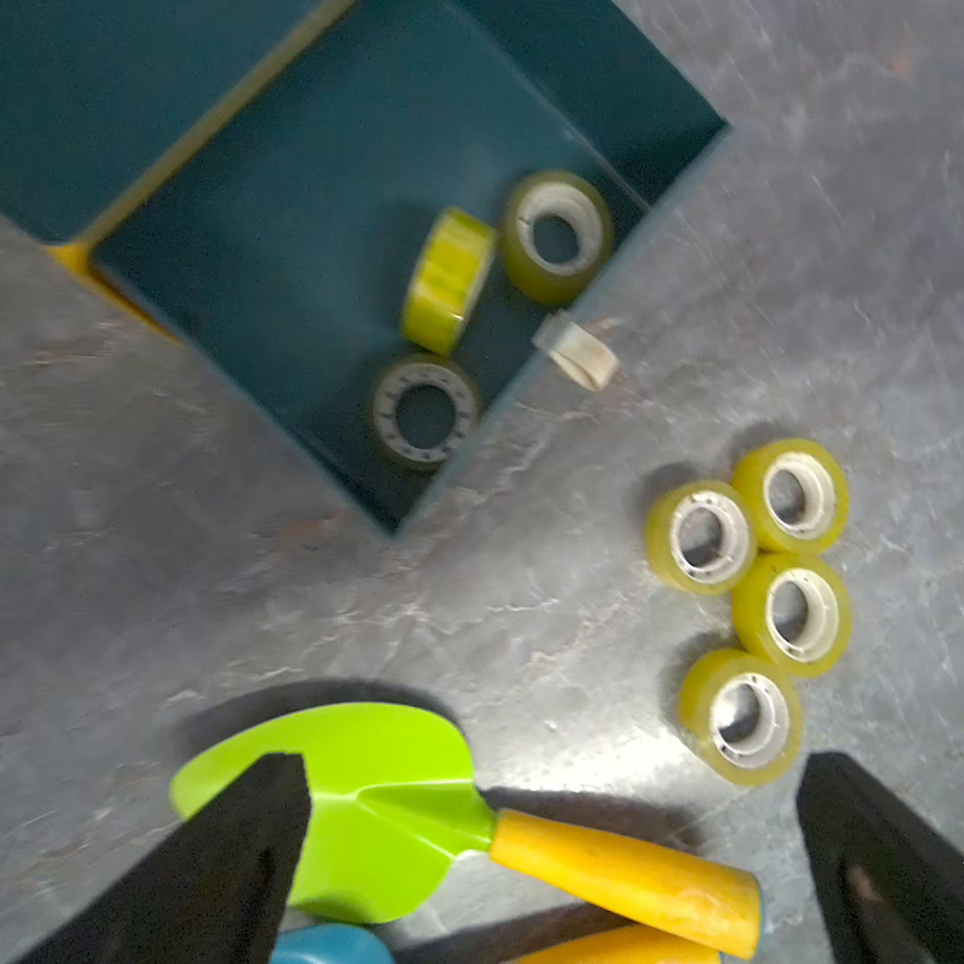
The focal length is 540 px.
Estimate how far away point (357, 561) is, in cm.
21.6
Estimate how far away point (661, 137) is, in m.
0.220
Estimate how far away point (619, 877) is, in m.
0.197
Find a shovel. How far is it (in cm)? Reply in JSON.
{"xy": [400, 811], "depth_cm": 20.5}
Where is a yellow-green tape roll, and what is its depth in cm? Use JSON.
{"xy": [459, 249], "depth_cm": 18.5}
